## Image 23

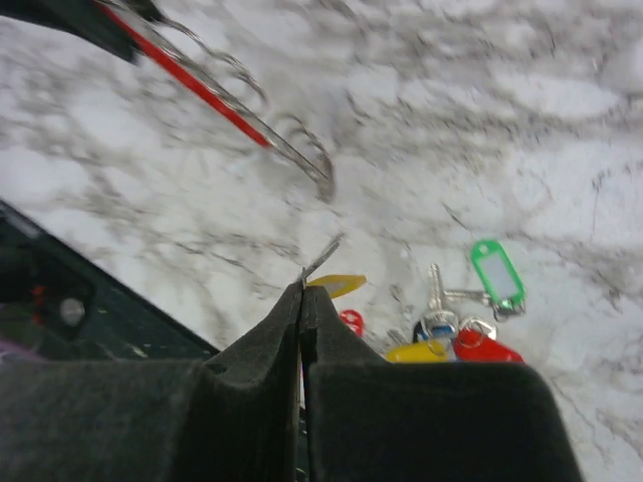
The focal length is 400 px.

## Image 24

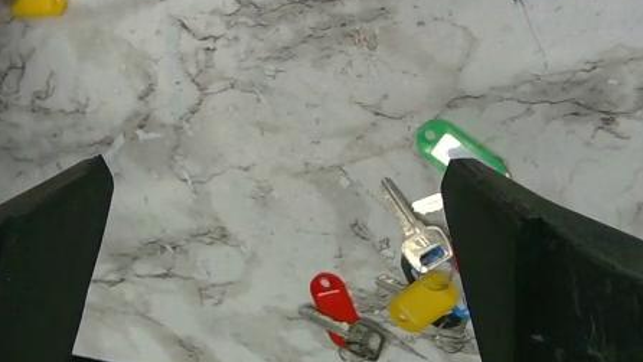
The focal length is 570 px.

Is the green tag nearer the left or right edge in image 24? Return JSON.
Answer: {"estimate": "right"}
